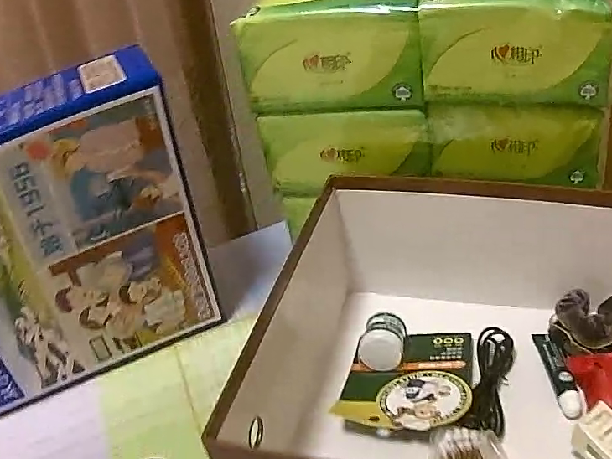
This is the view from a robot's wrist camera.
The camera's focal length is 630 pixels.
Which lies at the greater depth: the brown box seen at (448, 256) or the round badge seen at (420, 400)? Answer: the brown box
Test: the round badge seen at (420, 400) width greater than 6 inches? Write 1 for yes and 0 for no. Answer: 0
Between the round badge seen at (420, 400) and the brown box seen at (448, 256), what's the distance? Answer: 12.9 centimetres
